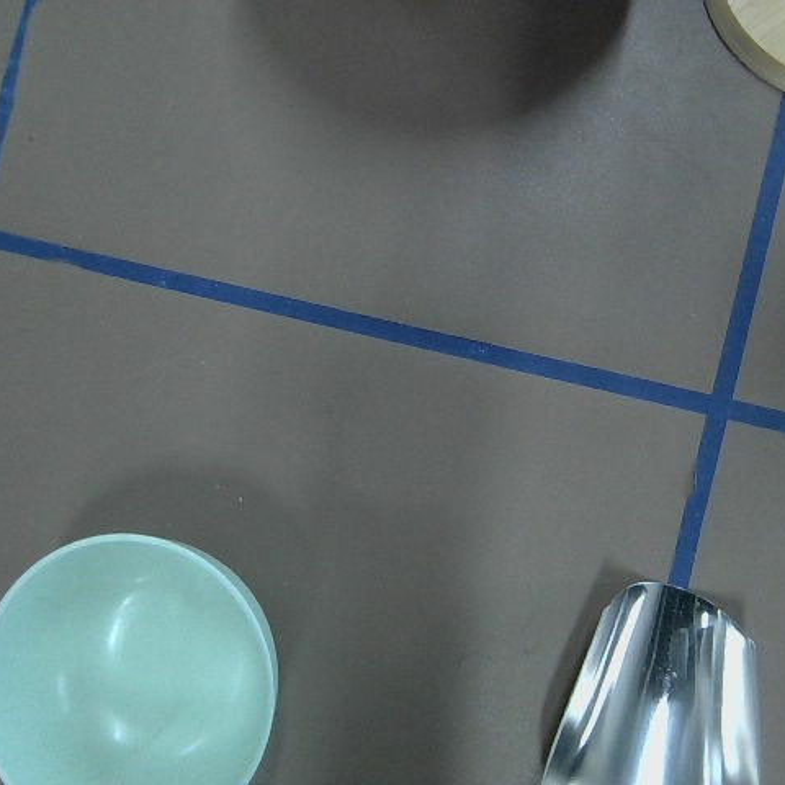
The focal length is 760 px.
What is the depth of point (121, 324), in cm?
39.6
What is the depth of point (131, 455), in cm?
39.2
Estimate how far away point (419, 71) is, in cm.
38.9
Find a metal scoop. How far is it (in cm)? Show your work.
Pixel: (663, 712)
Edge pixels: (576, 683), (756, 683)
Span in the image = 756 - 576 = 180 px
Physical span ≈ 8.3 cm
Depth = focal length * physical span / span in the image = 760 * 8.3 / 180 = 35.0 cm
